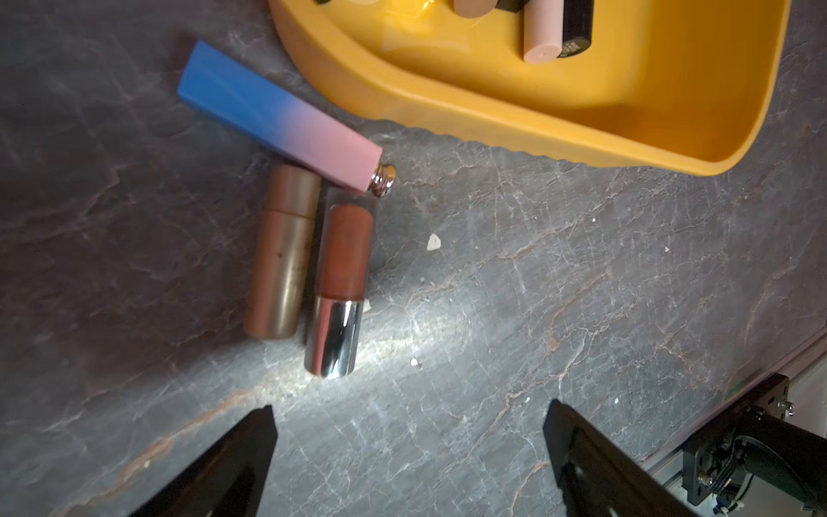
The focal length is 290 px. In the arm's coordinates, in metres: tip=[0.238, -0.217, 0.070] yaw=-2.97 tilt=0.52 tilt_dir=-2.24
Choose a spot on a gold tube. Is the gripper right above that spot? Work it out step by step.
Gold tube: pixel (282, 254)
Where the gripper would land: (364, 344)
Offset right in the picture ≈ -0.036 m
Offset up in the picture ≈ 0.048 m
Picture right, in the arm's axes = (cos(yaw), sin(yaw)) = (cos(-2.97), sin(-2.97)) = (-0.985, -0.171)
Picture up, in the arm's axes = (-sin(yaw), cos(yaw)) = (0.171, -0.985)
Move = offset right × picture right + offset up × picture up = -0.036 × (-0.985, -0.171) + 0.048 × (0.171, -0.985) = (0.044, -0.041) m
Goal = tip + move = (0.238, -0.217) + (0.044, -0.041) = (0.282, -0.258) m
Length of the move = √(0.044² + (-0.041)²) = 0.060 m
Lined up (within 0.02 m)? 0.060 ≥ 0.02, so no
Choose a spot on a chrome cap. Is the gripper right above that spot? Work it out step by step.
Chrome cap: pixel (336, 338)
Where the gripper would land: (364, 344)
Offset right in the picture ≈ -0.017 m
Offset up in the picture ≈ 0.013 m
Picture right, in the arm's axes = (cos(yaw), sin(yaw)) = (cos(-2.97), sin(-2.97)) = (-0.985, -0.171)
Picture up, in the arm's axes = (-sin(yaw), cos(yaw)) = (0.171, -0.985)
Move = offset right × picture right + offset up × picture up = -0.017 × (-0.985, -0.171) + 0.013 × (0.171, -0.985) = (0.019, -0.010) m
Goal = tip + move = (0.238, -0.217) + (0.019, -0.010) = (0.257, -0.227) m
Length of the move = √(0.019² + (-0.010)²) = 0.021 m
Lined up (within 0.02 m)? 0.021 ≥ 0.02, so no
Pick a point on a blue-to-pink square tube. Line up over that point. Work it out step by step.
Blue-to-pink square tube: pixel (280, 119)
Where the gripper would land: (364, 344)
Offset right in the picture ≈ -0.034 m
Offset up in the picture ≈ 0.095 m
Picture right, in the arm's axes = (cos(yaw), sin(yaw)) = (cos(-2.97), sin(-2.97)) = (-0.985, -0.171)
Picture up, in the arm's axes = (-sin(yaw), cos(yaw)) = (0.171, -0.985)
Move = offset right × picture right + offset up × picture up = -0.034 × (-0.985, -0.171) + 0.095 × (0.171, -0.985) = (0.050, -0.088) m
Goal = tip + move = (0.238, -0.217) + (0.050, -0.088) = (0.288, -0.305) m
Length of the move = √(0.050² + (-0.088)²) = 0.101 m
Lined up before moving (within 0.02 m)? 0.101 ≥ 0.02, so no
